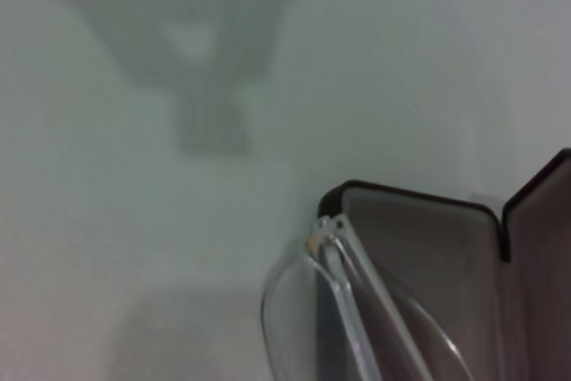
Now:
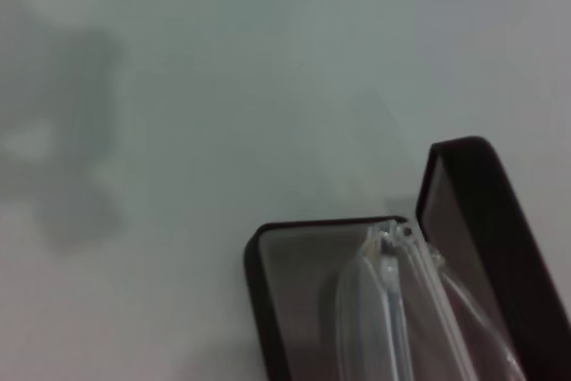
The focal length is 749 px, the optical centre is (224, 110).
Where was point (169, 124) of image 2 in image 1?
[335, 55]
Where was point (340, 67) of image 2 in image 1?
[508, 68]
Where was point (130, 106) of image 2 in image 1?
[306, 23]
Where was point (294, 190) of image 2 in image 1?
[429, 164]
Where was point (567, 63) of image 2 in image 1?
out of view
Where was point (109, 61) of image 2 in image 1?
out of view
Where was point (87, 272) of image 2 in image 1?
[223, 157]
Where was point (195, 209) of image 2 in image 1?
[334, 142]
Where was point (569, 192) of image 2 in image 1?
out of view
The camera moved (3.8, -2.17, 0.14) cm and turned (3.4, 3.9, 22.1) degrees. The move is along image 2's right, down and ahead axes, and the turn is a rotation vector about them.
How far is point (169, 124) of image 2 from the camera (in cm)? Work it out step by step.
In image 1: (335, 55)
Lens distortion: small
Without the rotation = (335, 55) rotated by (-3.4, -3.9, -22.1) degrees = (264, 71)
Disparity in x = 264 - 169 = 95 px
Pixels from centre = 264 - 224 = 40 px
Depth = (focal length × move right - pixels from centre × move ahead) / disparity = (749 × 3.8 - 40 × 0.14) / 95 = (2846.2 - 5.6) / 95 = 2840.6 / 95 = 29.9 cm
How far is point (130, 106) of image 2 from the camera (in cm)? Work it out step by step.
In image 1: (306, 23)
Lens distortion: small
Without the rotation = (306, 23) rotated by (-3.4, -3.9, -22.1) degrees = (226, 52)
Disparity in x = 226 - 130 = 96 px
Pixels from centre = 226 - 224 = 2 px
Depth = (focal length × move right - pixels from centre × move ahead) / disparity = (749 × 3.8 - 2 × 0.14) / 96 = (2846.2 - 0.28) / 96 = 2845.92 / 96 = 29.6 cm
